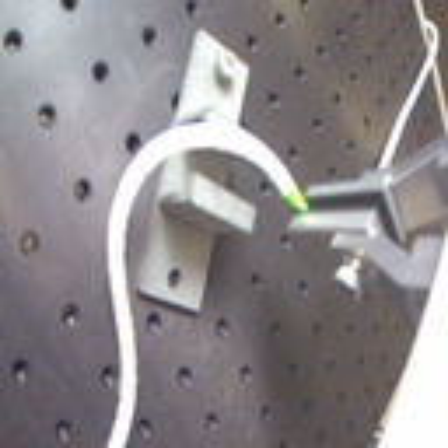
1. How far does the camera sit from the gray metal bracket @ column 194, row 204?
12.5 centimeters
